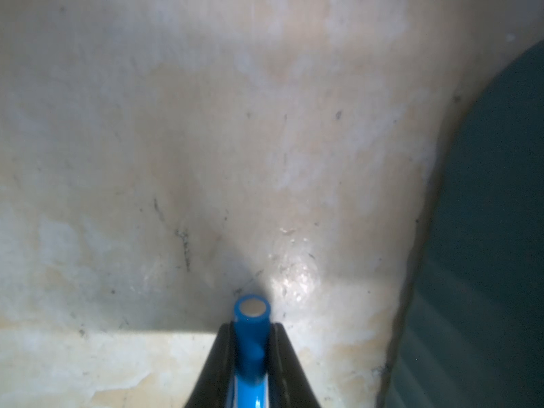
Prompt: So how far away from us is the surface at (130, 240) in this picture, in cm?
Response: roughly 8.1 cm

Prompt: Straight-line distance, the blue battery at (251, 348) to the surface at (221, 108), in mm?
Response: roughly 79 mm

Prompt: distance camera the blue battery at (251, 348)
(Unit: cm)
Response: roughly 8.2 cm

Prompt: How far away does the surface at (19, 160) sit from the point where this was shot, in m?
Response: roughly 0.068 m

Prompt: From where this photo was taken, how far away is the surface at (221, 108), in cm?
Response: roughly 7.4 cm

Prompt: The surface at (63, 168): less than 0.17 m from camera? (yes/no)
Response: yes

